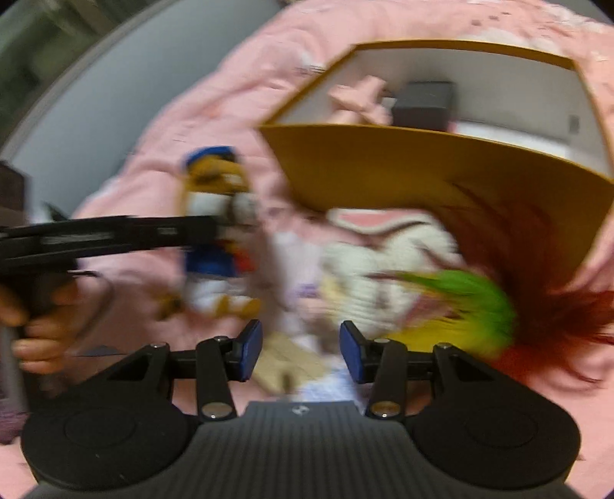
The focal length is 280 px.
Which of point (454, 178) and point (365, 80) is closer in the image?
point (454, 178)

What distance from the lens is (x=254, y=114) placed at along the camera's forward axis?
37.5 centimetres

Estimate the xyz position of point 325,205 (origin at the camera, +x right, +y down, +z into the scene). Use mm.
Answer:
(24, -54, 288)

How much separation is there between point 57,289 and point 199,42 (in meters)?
1.65

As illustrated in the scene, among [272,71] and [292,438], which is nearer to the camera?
[292,438]

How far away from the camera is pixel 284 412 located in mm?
52

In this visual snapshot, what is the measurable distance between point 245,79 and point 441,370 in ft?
1.76

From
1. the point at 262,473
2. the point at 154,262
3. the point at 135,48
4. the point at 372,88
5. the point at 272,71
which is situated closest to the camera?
the point at 262,473

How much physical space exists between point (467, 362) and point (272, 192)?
0.27m

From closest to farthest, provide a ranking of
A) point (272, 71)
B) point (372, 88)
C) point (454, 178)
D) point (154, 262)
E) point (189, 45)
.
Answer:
1. point (454, 178)
2. point (154, 262)
3. point (372, 88)
4. point (272, 71)
5. point (189, 45)

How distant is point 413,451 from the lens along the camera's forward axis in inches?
1.52

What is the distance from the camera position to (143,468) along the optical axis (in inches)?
1.32

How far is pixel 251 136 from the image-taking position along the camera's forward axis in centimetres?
35.0

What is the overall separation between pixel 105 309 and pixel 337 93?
1.133 feet

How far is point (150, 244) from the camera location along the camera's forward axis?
14.1cm

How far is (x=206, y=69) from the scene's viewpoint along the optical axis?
127.7cm

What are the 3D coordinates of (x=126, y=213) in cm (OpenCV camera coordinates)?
(-19.6, -5.1, 27.5)

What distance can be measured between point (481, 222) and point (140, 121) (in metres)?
1.43

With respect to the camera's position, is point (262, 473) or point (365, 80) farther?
point (365, 80)

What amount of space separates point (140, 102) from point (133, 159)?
32.58 inches

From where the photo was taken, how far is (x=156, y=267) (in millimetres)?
268

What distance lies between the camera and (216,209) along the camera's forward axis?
0.567 feet

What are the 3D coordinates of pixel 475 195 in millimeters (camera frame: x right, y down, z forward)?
(113, -41, 160)
